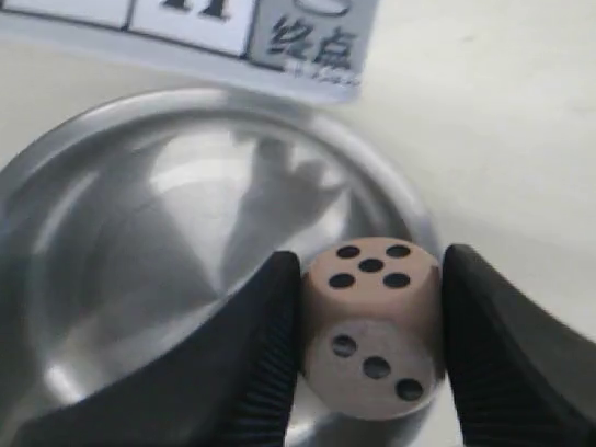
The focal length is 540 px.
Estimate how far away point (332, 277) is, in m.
0.115
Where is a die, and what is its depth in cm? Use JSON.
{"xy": [370, 290], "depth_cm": 10.7}
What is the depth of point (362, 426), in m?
0.231
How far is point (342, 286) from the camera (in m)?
0.113
